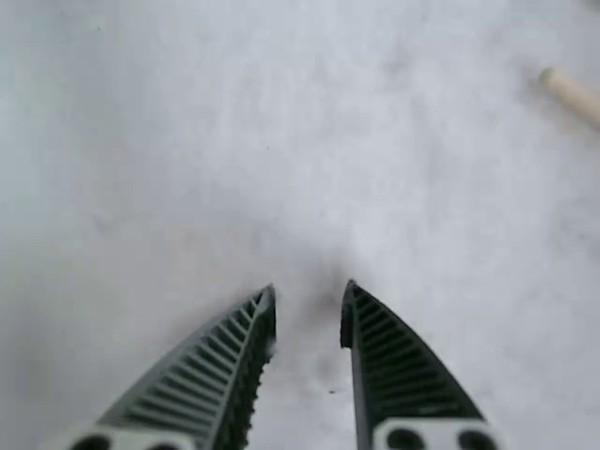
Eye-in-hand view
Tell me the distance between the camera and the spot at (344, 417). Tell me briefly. About 13.2 centimetres.
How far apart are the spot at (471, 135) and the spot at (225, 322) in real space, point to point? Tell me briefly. Looks like 8.5 centimetres.
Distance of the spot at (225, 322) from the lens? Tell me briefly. Approximately 10.8 centimetres.
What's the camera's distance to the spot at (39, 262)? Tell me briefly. 14.4 centimetres, roughly.
